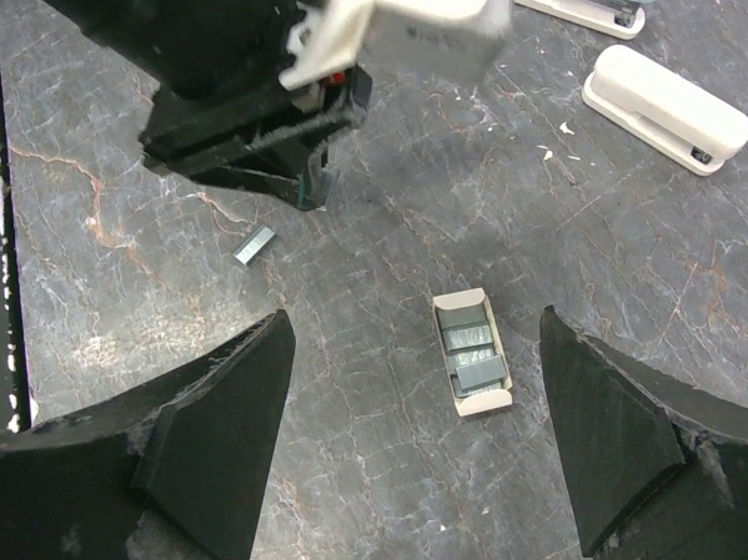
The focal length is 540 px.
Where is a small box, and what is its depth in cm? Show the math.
Location: (472, 351)
Opposite edges: (459, 292), (487, 411)
Apparent span = sqrt((487 - 459)^2 + (411 - 292)^2) = 122 px
Physical span: about 6.6 cm
Distance from the camera = focal length * physical span / apparent span = 540 * 6.6 / 122 = 29.2 cm
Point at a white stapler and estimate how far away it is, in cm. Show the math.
Location: (674, 116)
Opposite edges: (594, 68), (735, 152)
Apparent span = sqrt((735 - 594)^2 + (152 - 68)^2) = 164 px
Physical span: about 10.1 cm
Distance from the camera = focal length * physical span / apparent span = 540 * 10.1 / 164 = 33.3 cm
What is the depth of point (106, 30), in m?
0.17
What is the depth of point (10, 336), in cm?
29.7
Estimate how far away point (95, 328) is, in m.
0.30
